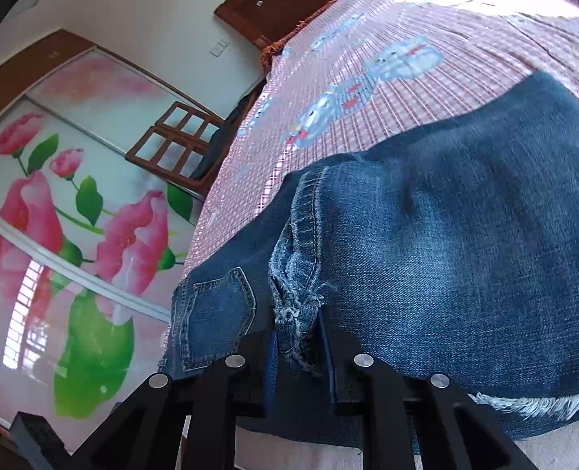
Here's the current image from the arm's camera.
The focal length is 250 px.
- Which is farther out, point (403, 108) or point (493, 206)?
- Point (403, 108)
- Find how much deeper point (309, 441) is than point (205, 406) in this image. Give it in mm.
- About 71 mm
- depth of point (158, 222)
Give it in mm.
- About 1345 mm
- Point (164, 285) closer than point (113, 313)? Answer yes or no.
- No
